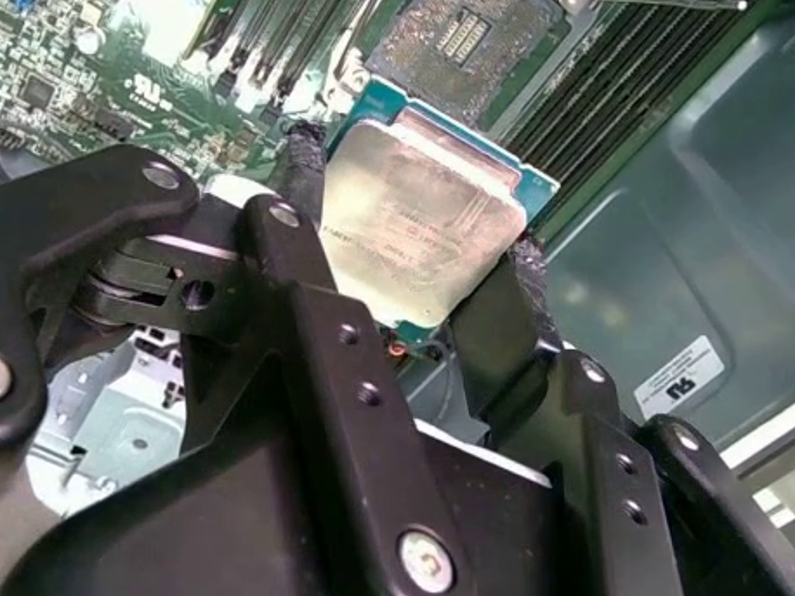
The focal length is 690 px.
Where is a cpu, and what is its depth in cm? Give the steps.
Pixel: (422, 219)
Opposite edges: (326, 164), (491, 265)
Size in pixels = √((491 - 326)² + (265 - 164)²) = 193 px
Physical size ≈ 4.2 cm
Distance from the camera = focal length × physical size / size in pixels = 690 × 4.2 / 193 = 15.0 cm
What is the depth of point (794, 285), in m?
0.193
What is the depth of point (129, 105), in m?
0.284
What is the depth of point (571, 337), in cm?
27.0
